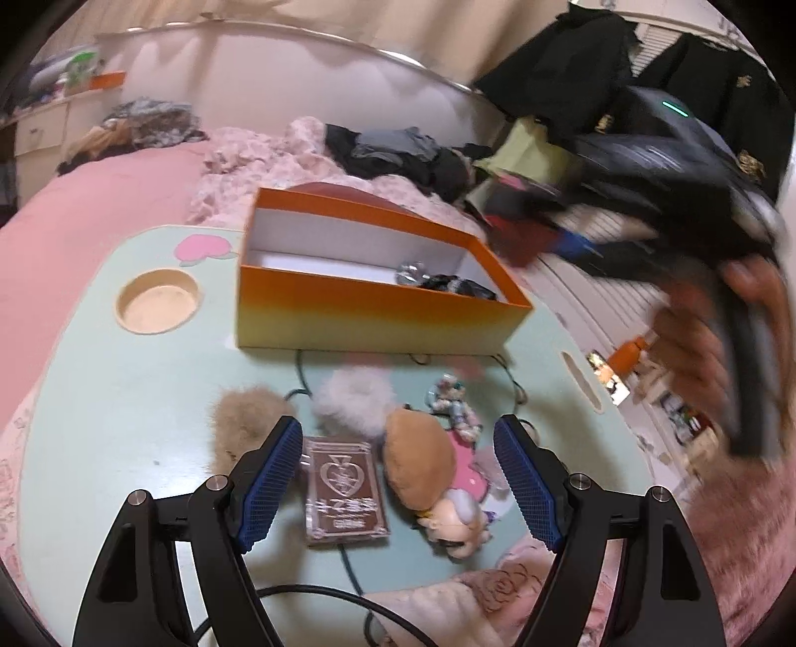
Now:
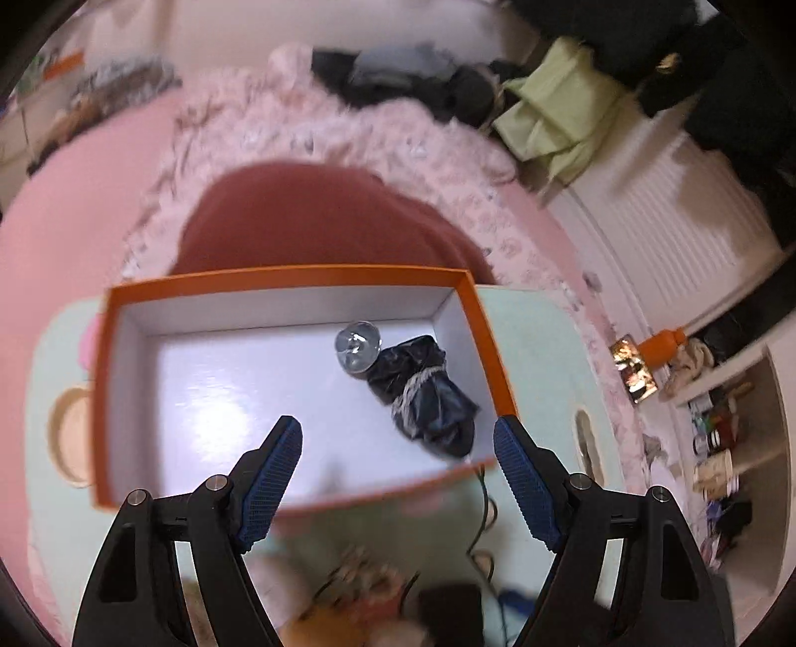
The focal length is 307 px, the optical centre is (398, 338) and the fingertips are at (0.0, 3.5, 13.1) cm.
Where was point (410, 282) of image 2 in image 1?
[441, 240]
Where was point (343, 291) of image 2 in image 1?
[401, 238]
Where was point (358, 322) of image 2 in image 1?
[409, 261]
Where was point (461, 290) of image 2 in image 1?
[472, 249]
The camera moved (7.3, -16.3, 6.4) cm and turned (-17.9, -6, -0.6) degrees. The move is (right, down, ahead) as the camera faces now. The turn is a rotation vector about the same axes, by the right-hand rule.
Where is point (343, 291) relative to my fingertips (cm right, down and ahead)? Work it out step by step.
Match in image 1: (401, 238)
Lens distortion: small
Corrected for the turn = (401, 238) rotated by (17.9, 6, 0.6) degrees = (439, 114)
Parallax in y = 114 - 291 = -177 px
Pixels from centre = 114 - 338 = -224 px
Depth = (focal length · move down - pixels from centre · move ahead) / parallax = (307 · (-16.3) - (-224) · 6.4) / (-177) = (-5004.1 - (-1433.6)) / (-177) = -3570.5 / (-177) = 20.2 cm
Right of the camera = (x - centre x) · depth / focal length = (343 - 398) · 20.2 / 307 = -3.6 cm
Down from the camera = (y - centre y) · depth / focal length = (291 - 338) · 20.2 / 307 = -3.1 cm
From the fingertips = (right, down, depth) - fingertips = (-3.6, -3.1, 20.2) - (0.0, 3.5, 13.1) = (-3.6, -6.6, 7.1) cm
Between the fingers? no
